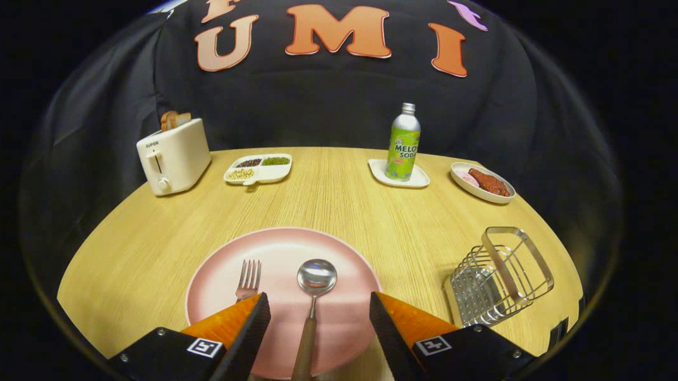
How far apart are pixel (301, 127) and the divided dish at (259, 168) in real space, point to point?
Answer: In the real scene, pixel (301, 127) and the divided dish at (259, 168) are separated by 33.3 cm, point to point.
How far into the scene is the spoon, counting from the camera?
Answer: By my estimate, the spoon is 16.4 cm from the camera.
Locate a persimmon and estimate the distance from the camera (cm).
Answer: I'd need a view that shows the persimmon, and this one doesn't.
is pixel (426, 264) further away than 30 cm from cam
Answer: no
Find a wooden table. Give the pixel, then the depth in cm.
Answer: (352, 193), 41.2 cm
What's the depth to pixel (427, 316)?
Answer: The camera's distance to pixel (427, 316) comes out to 9.2 cm.
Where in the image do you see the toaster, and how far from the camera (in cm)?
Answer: (174, 156), 33.1 cm
